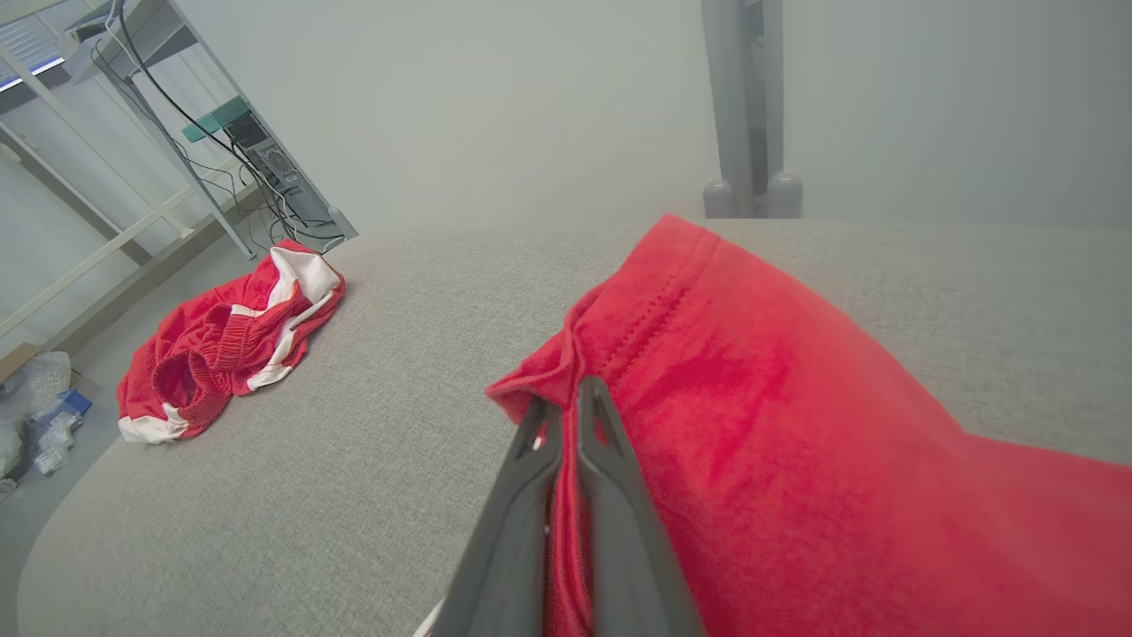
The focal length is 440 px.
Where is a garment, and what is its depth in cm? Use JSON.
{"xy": [225, 348], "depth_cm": 31.6}
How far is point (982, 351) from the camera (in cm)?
16.2
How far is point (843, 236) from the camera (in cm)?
23.6
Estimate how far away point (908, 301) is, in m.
0.190
